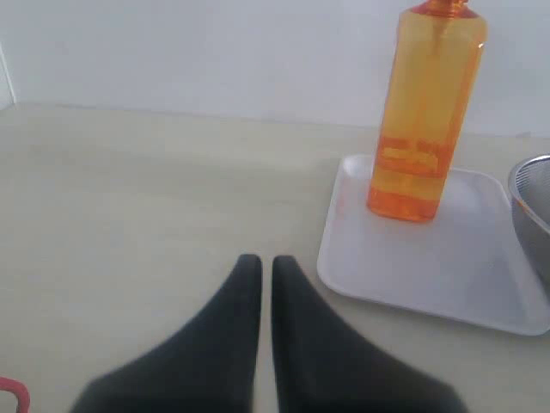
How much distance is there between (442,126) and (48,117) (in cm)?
55.6

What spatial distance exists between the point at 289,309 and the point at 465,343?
0.30m

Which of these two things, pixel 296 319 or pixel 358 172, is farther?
pixel 358 172

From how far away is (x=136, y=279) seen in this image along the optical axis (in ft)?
1.22

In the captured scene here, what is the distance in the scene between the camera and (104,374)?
0.29 m

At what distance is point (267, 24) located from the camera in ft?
1.92

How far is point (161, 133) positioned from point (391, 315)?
41.6 cm

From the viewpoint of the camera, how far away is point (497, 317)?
1.163ft

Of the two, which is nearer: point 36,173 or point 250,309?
point 250,309

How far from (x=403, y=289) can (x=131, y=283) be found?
0.781 feet

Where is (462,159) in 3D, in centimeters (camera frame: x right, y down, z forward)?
(26.6, -3.9, 59.8)

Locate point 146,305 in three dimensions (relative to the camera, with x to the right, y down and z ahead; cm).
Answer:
(-10.4, 9.7, 34.7)

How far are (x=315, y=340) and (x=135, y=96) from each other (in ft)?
2.13

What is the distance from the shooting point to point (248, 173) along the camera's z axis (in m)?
0.54

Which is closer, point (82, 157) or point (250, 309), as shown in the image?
point (250, 309)

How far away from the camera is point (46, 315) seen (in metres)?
0.34

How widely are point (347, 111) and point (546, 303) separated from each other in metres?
0.38

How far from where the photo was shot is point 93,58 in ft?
2.06

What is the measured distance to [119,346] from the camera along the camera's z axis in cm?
31.4

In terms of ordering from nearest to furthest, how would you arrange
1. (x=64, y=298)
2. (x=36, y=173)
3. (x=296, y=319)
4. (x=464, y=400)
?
1. (x=296, y=319)
2. (x=464, y=400)
3. (x=64, y=298)
4. (x=36, y=173)

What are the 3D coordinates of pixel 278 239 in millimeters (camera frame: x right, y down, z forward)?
(5, 53, 427)

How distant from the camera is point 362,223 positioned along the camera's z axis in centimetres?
45.7

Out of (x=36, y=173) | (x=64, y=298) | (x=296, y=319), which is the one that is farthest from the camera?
(x=36, y=173)
